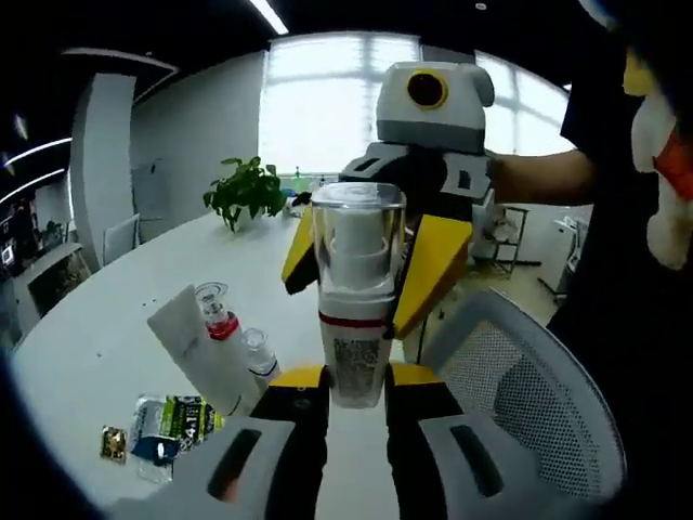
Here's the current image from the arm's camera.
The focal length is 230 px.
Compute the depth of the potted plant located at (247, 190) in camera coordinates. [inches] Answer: Approximately 33.0 inches.
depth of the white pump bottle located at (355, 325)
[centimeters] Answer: Approximately 7.0 centimeters.
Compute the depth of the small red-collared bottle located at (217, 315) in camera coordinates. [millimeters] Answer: Approximately 204 millimeters.
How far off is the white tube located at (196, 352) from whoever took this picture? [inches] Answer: Approximately 6.4 inches.
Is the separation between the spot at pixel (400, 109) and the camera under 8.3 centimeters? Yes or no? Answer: No.
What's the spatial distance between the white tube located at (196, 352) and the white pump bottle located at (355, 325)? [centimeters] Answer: Approximately 18.3 centimeters.
